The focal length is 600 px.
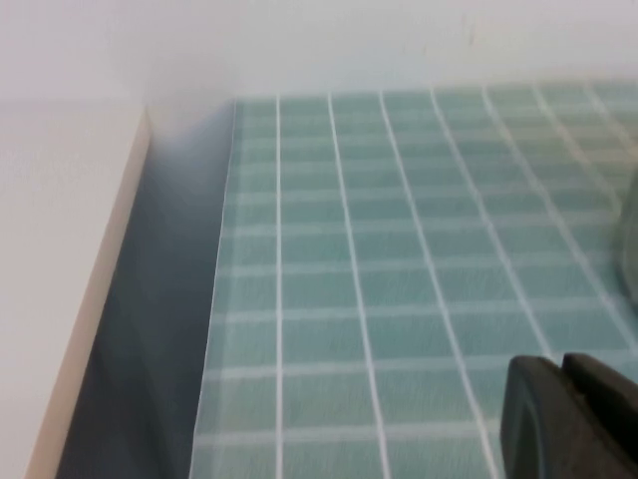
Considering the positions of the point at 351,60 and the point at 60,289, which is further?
the point at 351,60

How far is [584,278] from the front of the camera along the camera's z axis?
0.39 metres

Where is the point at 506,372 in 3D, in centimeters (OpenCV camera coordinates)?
(10.5, 6.9, 33.2)

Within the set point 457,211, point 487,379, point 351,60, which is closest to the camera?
point 487,379

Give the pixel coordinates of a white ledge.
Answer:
(61, 248)

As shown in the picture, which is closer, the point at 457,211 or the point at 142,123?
the point at 457,211

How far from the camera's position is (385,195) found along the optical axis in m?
0.47

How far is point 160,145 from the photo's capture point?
2.086 ft

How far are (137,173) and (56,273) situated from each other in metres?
0.16

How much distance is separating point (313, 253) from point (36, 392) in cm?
19.0

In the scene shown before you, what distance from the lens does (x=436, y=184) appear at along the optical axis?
48.5cm

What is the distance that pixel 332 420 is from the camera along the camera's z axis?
1.015 feet

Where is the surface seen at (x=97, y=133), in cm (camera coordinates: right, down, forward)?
(-20.5, -10.8, 57.1)

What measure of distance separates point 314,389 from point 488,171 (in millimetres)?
264

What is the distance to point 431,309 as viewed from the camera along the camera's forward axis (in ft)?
1.22

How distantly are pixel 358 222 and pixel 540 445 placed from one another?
0.37 m

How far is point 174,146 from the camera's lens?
637mm

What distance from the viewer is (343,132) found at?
559mm
